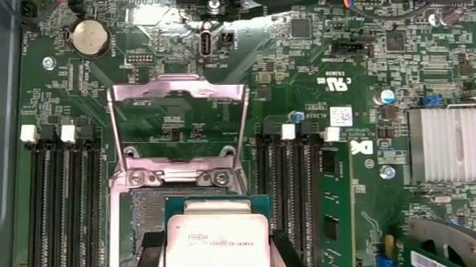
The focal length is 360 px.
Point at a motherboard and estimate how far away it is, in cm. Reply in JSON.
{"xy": [181, 26], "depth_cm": 21.2}
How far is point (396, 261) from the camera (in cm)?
19.0
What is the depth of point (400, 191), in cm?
20.9
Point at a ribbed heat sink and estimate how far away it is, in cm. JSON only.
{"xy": [449, 144], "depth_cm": 20.0}
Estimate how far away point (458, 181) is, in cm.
20.4
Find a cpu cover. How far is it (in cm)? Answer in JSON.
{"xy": [203, 89], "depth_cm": 20.8}
